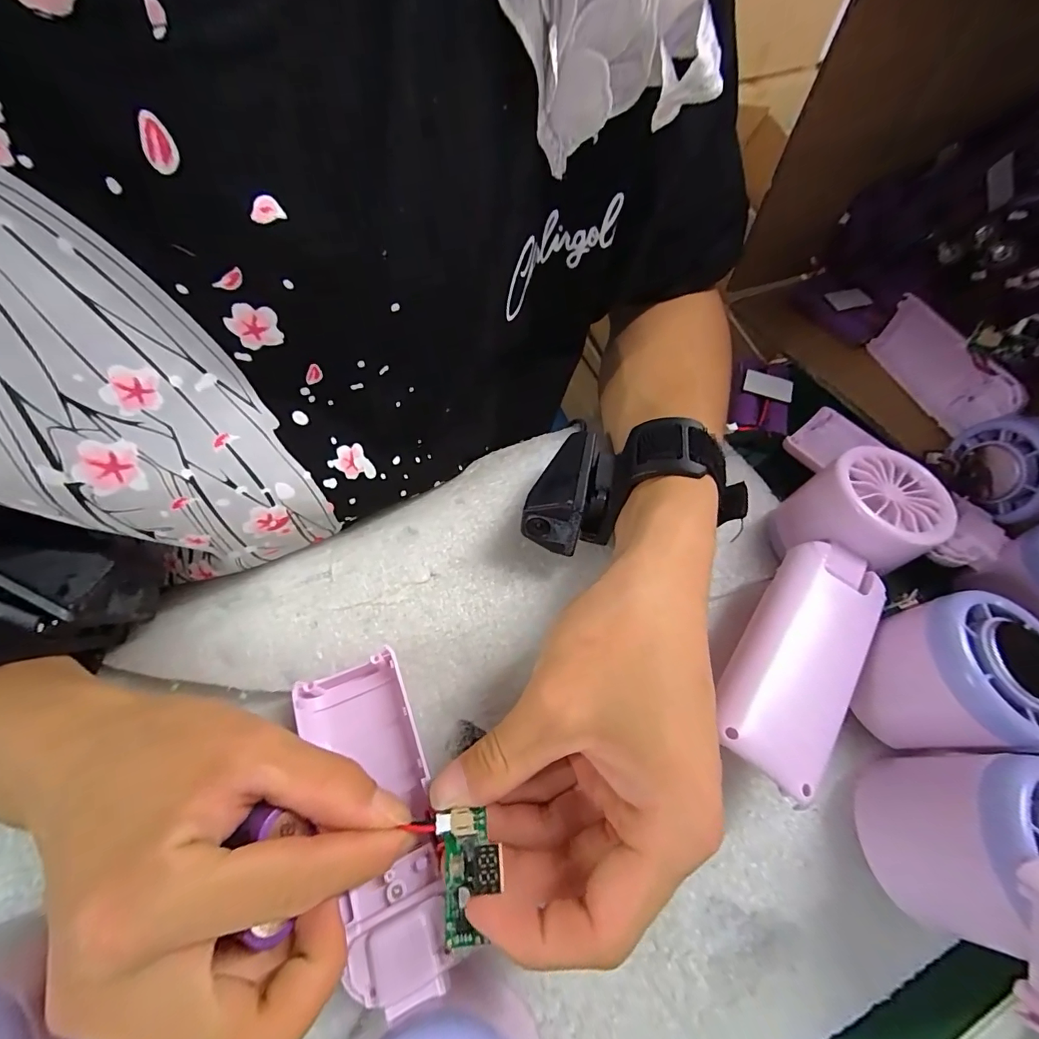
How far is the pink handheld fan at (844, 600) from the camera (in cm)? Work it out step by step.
Opposite edges: (900, 452), (739, 757)
Physical span ≈ 15.5 cm
Apparent span = √((900 - 739)² + (757 - 452)²) = 345 px
Focal length ≈ 450 px
Distance = focal length × physical span / apparent span = 450 × 15.5 / 345 = 20.2 cm
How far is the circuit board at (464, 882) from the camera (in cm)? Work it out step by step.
Opposite edges: (464, 808), (475, 947)
Physical span ≈ 4.3 cm
Apparent span = √((475 - 464)² + (947 - 808)²) = 139 px
Distance = focal length × physical span / apparent span = 450 × 4.3 / 139 = 13.9 cm
